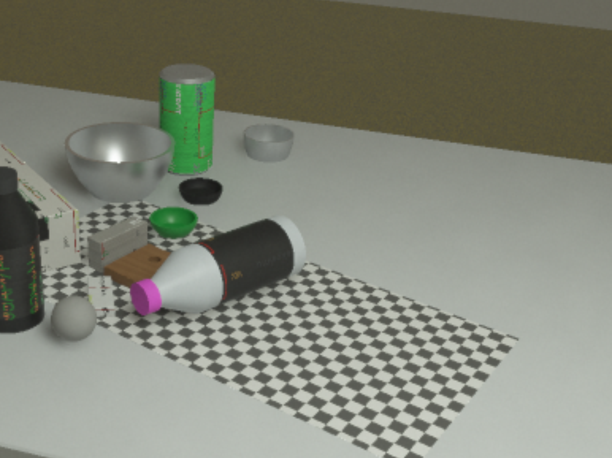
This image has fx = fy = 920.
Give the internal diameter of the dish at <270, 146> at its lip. 6 cm.
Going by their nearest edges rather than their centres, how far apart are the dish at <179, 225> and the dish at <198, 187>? 4 cm.
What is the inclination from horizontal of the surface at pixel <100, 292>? 0 deg.
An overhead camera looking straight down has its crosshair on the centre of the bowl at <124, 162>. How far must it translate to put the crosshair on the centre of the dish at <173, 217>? 12 cm.
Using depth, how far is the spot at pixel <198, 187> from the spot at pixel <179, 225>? 10 cm.
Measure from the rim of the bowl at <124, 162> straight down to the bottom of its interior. 6 cm.
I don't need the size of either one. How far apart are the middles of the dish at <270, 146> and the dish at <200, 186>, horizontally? 16 cm.
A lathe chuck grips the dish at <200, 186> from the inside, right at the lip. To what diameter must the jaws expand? 5 cm.
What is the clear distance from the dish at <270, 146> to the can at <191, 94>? 5 cm.
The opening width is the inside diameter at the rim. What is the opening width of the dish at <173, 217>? 5 cm.
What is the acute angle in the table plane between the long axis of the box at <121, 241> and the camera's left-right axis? 54 deg.
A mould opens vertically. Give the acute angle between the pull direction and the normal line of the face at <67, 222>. 90 deg.
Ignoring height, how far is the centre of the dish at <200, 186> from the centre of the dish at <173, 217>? 9 cm.
